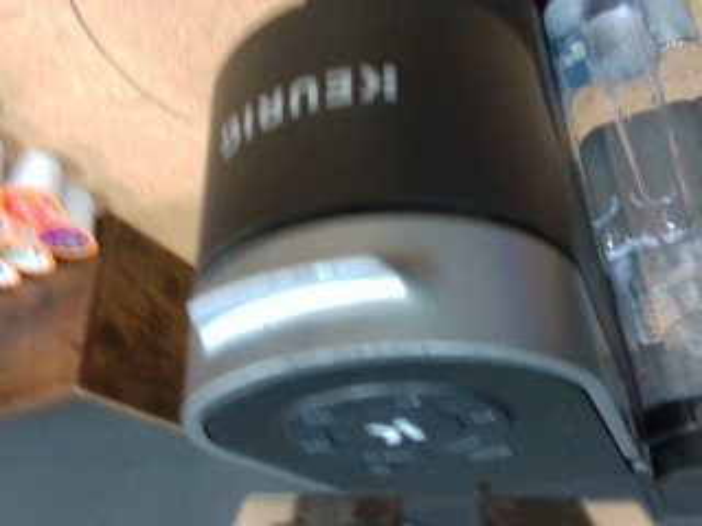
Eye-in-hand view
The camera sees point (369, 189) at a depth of 16.6 cm.
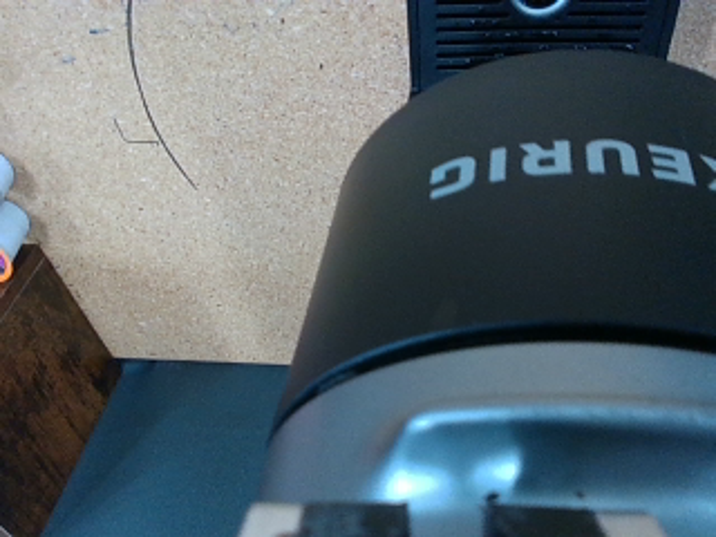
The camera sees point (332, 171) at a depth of 43.1 cm.
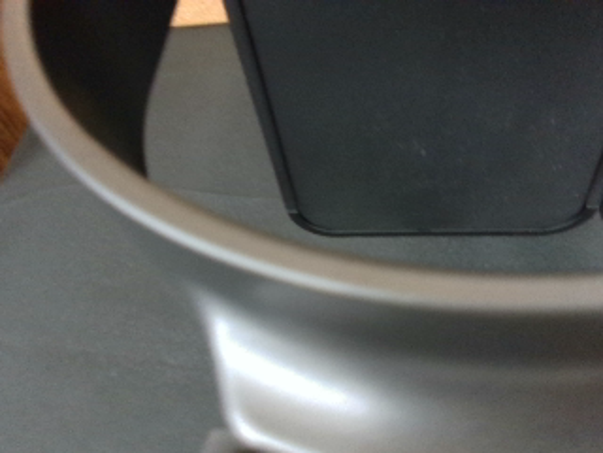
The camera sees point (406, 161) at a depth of 20.8 cm.
